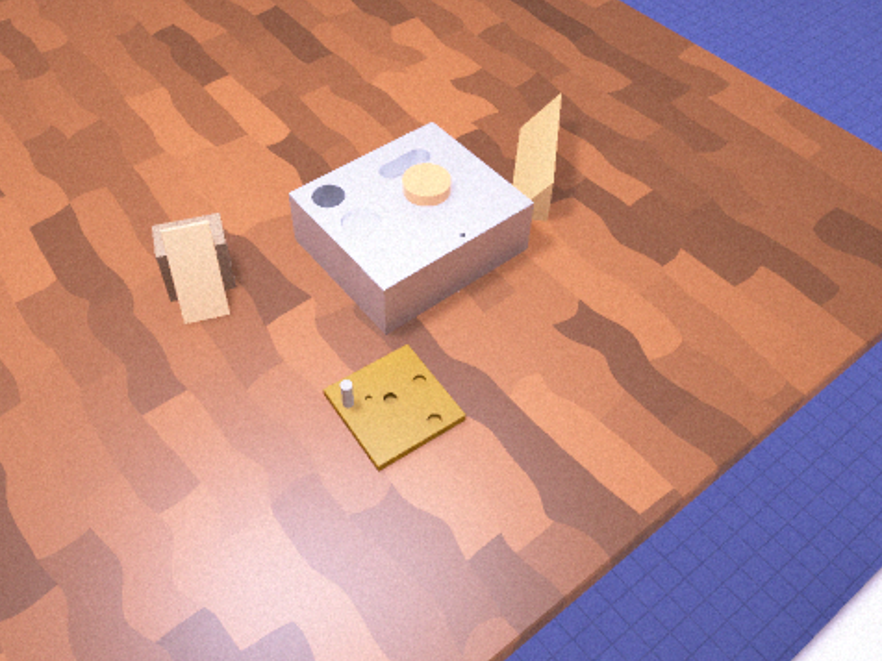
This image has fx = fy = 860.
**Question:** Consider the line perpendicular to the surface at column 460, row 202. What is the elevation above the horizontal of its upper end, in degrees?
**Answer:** 89 degrees.

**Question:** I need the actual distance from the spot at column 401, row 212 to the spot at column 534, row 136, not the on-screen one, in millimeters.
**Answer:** 232mm.

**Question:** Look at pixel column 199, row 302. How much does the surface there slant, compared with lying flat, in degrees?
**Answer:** 66 degrees.

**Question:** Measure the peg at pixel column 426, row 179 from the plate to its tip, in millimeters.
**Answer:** 14mm.

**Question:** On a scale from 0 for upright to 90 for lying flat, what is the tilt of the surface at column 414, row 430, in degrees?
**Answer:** 89 degrees.

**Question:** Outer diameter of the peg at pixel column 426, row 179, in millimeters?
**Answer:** 50mm.

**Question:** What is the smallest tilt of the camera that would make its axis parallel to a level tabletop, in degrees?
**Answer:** 52 degrees.

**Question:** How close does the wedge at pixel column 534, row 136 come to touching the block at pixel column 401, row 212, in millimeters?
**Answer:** 16mm.

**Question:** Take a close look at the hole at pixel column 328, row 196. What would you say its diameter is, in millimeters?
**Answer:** 34mm.

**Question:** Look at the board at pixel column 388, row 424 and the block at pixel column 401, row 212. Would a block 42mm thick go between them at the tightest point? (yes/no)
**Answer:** No.

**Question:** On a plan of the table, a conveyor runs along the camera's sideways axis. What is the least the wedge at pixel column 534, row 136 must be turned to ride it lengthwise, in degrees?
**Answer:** 82 degrees.

